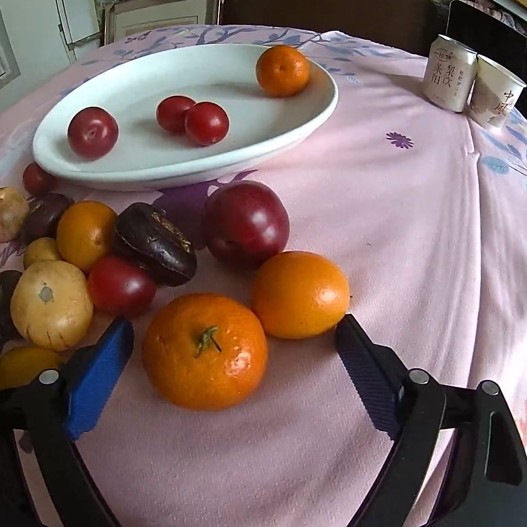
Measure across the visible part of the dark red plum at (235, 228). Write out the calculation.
Real size ≈ 3.8 cm
Edge pixels: (207, 247), (280, 200)
Size in pixels = √((280 - 207)² + (247 - 200)²) = 87 px
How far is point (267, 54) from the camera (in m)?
0.207
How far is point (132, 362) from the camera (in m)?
0.113
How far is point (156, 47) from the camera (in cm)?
39.7
